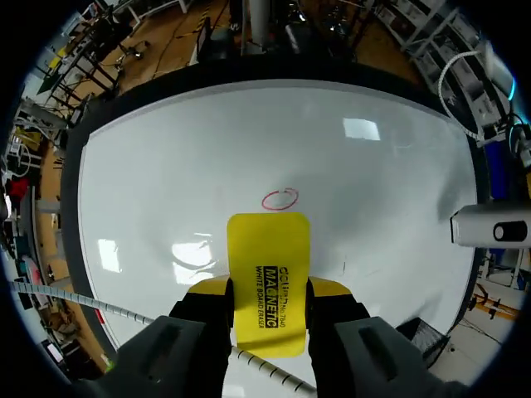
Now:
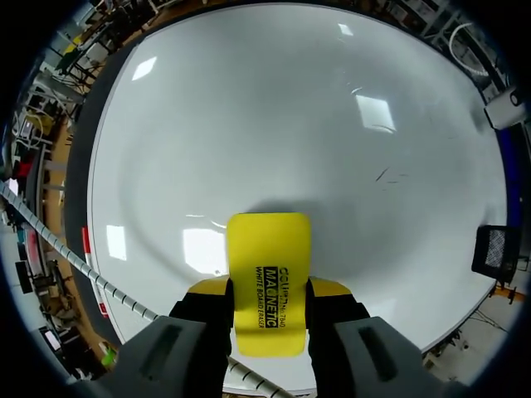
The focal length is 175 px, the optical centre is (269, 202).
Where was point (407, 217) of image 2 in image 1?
hidden
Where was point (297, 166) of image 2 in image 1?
hidden
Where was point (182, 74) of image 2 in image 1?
[122, 231]
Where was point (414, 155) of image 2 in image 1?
hidden
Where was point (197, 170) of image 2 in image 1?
[155, 312]
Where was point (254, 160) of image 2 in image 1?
hidden
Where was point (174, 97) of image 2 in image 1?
[125, 255]
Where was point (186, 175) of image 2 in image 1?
[150, 312]
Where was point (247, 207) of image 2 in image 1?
hidden
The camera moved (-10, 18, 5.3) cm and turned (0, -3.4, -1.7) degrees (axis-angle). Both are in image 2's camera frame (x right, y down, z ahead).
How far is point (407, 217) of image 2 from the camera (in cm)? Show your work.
Same point in image 1: hidden, so can't triangulate
Depth ≈ 12.4 cm
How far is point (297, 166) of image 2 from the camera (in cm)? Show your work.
Same point in image 1: hidden, so can't triangulate
Depth ≈ 13.0 cm
